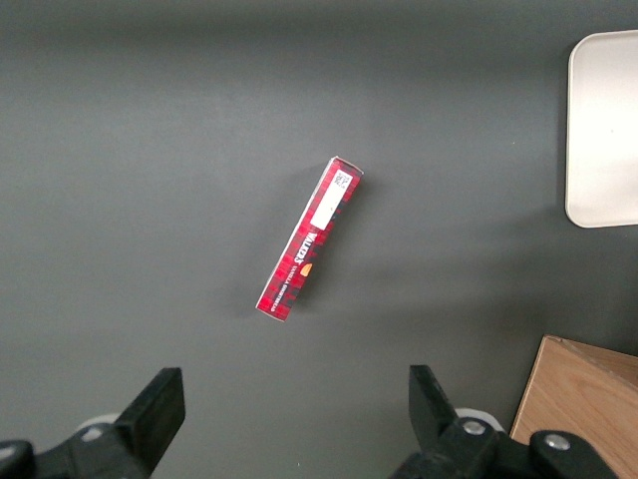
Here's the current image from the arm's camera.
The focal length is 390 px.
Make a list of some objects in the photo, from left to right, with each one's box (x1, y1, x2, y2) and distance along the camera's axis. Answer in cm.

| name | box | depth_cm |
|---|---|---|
| red plaid box | [256, 157, 363, 321] | 45.7 |
| wooden box | [511, 336, 638, 479] | 48.0 |
| white plastic tray | [566, 30, 638, 228] | 54.4 |

